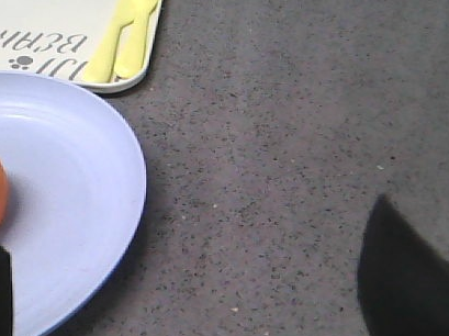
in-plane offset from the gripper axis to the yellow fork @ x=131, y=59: left by 3.8 centimeters, down by 4.2 centimeters
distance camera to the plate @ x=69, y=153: 37.6 centimeters
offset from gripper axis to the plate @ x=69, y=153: left by 7.5 centimeters, down by 8.3 centimeters
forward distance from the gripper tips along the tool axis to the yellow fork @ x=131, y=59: 34.7 centimeters
